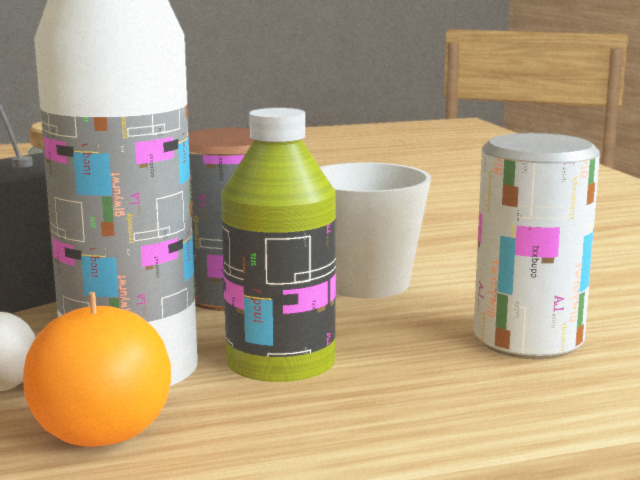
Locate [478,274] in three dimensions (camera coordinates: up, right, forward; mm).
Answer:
(-20, 94, 586)

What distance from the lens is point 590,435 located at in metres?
0.486

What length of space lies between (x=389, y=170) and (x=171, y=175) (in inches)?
9.42

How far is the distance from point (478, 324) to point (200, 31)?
3.162 metres

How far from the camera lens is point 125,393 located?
0.450 meters

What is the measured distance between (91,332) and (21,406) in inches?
3.69

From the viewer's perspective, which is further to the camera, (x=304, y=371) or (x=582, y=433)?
(x=304, y=371)

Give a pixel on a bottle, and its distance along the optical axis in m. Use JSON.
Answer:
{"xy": [279, 255], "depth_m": 0.525}

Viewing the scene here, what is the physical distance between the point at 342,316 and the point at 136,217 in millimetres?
184

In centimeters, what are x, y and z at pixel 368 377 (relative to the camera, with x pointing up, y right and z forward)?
(-7.7, 2.7, 55.2)

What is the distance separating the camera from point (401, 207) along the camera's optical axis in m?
0.650

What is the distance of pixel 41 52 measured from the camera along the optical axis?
19.44 inches

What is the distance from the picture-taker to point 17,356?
519 mm

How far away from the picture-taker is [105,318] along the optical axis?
464 mm

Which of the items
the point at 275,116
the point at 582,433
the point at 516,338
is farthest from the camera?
the point at 516,338

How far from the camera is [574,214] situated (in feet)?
1.801

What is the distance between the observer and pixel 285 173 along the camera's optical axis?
1.715ft

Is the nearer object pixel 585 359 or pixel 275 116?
pixel 275 116

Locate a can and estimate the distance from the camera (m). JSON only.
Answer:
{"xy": [535, 243], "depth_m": 0.551}
